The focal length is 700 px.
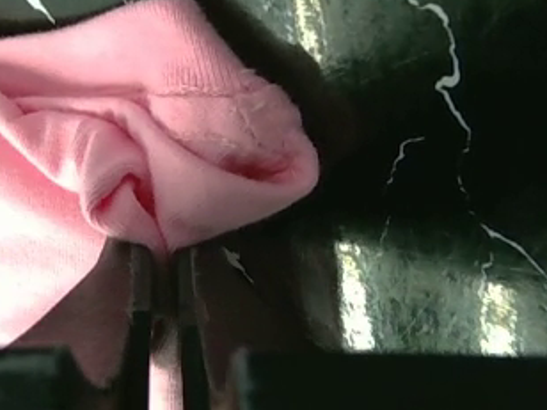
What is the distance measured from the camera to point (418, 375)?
0.036m

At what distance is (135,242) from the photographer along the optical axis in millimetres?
119

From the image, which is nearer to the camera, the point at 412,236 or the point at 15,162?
the point at 412,236

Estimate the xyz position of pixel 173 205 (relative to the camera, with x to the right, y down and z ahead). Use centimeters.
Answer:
(-1.8, 0.0, 12.1)

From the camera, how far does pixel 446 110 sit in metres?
0.096

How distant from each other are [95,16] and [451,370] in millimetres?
114

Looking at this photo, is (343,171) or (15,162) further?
(15,162)

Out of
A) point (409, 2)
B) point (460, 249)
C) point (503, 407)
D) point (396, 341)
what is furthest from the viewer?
point (396, 341)

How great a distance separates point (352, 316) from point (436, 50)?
6.3 cm

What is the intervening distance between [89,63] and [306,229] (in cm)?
5.2

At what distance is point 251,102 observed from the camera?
11.2 cm

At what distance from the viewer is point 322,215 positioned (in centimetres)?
12.5

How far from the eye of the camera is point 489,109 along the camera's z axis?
91 millimetres

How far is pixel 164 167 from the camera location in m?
0.120

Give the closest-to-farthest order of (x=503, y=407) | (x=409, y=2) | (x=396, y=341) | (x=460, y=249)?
(x=503, y=407) → (x=409, y=2) → (x=460, y=249) → (x=396, y=341)

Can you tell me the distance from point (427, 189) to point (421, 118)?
12 millimetres

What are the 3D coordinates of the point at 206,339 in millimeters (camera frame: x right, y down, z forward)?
(-8, 15, 81)

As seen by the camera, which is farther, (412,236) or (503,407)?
(412,236)

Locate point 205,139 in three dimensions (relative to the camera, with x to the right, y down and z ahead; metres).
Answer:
(-0.012, -0.011, 0.119)

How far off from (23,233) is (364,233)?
8.2 cm

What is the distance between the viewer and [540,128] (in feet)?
0.291

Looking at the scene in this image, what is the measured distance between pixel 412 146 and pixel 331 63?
0.017 m

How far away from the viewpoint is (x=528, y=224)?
99mm
